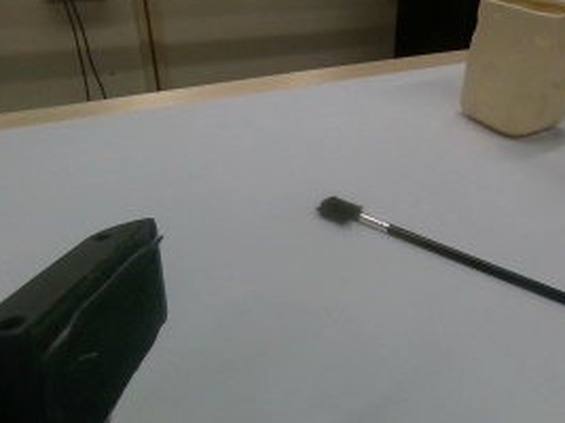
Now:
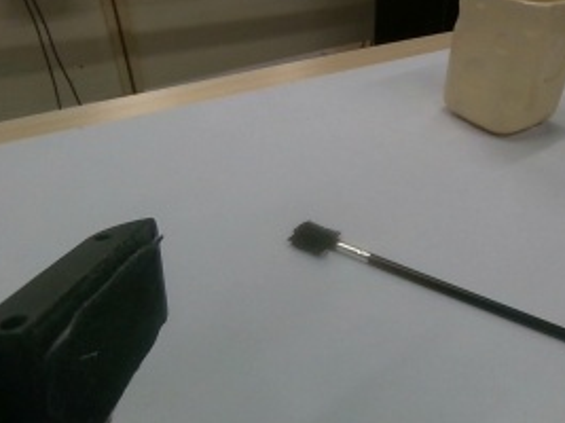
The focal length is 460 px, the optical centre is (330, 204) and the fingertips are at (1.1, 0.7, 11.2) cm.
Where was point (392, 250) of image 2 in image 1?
[410, 222]
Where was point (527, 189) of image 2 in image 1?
[536, 183]
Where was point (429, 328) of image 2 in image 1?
[441, 287]
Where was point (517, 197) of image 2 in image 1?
[526, 189]
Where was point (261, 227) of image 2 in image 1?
[289, 201]
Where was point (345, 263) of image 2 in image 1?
[367, 232]
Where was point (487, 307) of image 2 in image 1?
[495, 273]
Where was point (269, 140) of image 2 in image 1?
[297, 130]
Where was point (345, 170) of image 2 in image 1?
[368, 157]
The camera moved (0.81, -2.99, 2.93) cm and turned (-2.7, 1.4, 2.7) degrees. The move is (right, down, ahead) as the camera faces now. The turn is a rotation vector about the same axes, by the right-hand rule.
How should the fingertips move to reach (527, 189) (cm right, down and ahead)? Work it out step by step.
Match in image 1: (536, 183)
Lens distortion: small
Without the rotation = (536, 183) rotated by (2.7, -1.4, -2.7) degrees = (522, 152)
Parallax in y = 152 - 189 = -37 px
Pixels from centre = 152 - 204 = -52 px
Depth = (focal length · move down - pixels from centre · move ahead) / parallax = (460 · (-2.99) - (-52) · 2.93) / (-37) = (-1375.4 - (-152.36)) / (-37) = -1223.04 / (-37) = 33.1 cm
Right of the camera = (x - centre x) · depth / focal length = (527 - 330) · 33.1 / 460 = 14.2 cm
Down from the camera = (y - centre y) · depth / focal length = (189 - 204) · 33.1 / 460 = -1.1 cm
From the fingertips = (right, down, depth) - fingertips = (14.2, -1.1, 33.1) - (1.1, 0.7, 11.2) = (13.1, -1.8, 21.9) cm
Between the fingers? no
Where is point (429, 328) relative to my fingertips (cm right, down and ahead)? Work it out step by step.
Match in image 1: (441, 287)
Lens distortion: small
Without the rotation = (441, 287) rotated by (2.7, -1.4, -2.7) degrees = (432, 259)
Parallax in y = 259 - 328 = -69 px
Pixels from centre = 259 - 204 = 55 px
Depth = (focal length · move down - pixels from centre · move ahead) / parallax = (460 · (-2.99) - 55 · 2.93) / (-69) = (-1375.4 - 161.15) / (-69) = -1536.55 / (-69) = 22.3 cm
Right of the camera = (x - centre x) · depth / focal length = (429 - 330) · 22.3 / 460 = 4.8 cm
Down from the camera = (y - centre y) · depth / focal length = (328 - 204) · 22.3 / 460 = 6.0 cm
From the fingertips = (right, down, depth) - fingertips = (4.8, 6.0, 22.3) - (1.1, 0.7, 11.2) = (3.7, 5.3, 11.1) cm
Between the fingers? no
